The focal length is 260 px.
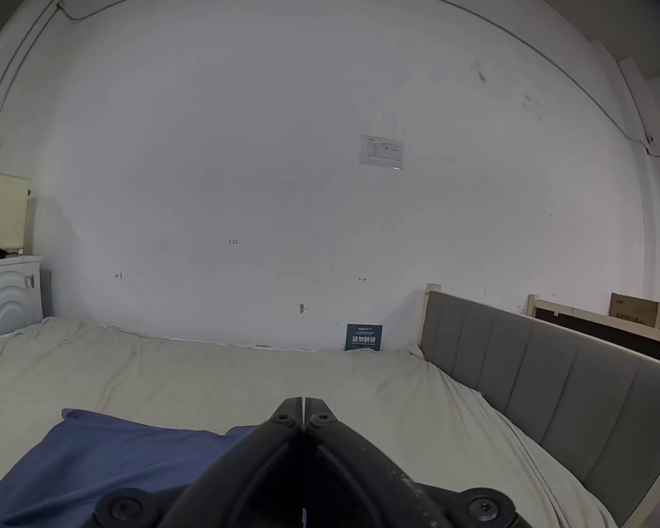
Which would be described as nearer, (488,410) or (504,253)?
(488,410)

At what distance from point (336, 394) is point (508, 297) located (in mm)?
1258

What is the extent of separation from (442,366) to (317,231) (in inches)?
31.05

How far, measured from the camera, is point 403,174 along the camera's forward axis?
1.236m

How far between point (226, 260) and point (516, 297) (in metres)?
1.671

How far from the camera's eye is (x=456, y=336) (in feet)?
2.847

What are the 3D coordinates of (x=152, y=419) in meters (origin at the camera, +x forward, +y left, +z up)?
(0.433, 0.415, -0.358)

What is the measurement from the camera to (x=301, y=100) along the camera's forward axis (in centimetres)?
115.5

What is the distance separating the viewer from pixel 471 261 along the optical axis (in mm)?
1295

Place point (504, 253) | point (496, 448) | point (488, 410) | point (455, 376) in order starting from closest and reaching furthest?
point (496, 448)
point (488, 410)
point (455, 376)
point (504, 253)

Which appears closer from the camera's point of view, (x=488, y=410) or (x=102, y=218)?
(x=488, y=410)

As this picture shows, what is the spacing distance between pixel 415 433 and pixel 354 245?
0.853m

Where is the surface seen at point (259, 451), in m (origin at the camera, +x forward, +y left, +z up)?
(0.062, 0.020, -0.056)

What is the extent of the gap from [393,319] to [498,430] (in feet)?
2.591

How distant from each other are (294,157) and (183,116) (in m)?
0.645

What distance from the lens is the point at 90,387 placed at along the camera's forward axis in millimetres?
451

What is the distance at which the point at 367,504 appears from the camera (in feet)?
0.142

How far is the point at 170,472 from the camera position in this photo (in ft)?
0.985

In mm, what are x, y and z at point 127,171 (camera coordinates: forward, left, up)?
(1033, 1043, 521)

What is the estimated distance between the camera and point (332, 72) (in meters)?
1.173

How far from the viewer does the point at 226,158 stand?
1.113m

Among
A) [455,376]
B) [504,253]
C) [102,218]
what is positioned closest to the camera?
[455,376]

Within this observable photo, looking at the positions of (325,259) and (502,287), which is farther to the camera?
(502,287)
